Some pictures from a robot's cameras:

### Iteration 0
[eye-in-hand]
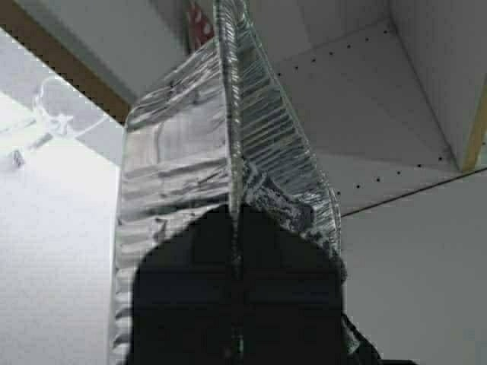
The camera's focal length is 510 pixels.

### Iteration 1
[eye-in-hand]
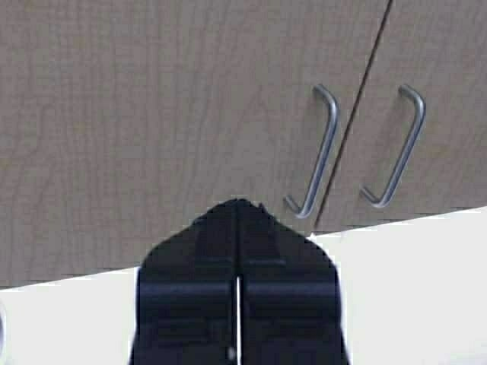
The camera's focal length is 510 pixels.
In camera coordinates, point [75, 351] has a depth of 0.65m.
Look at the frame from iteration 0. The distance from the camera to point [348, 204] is 0.74m.
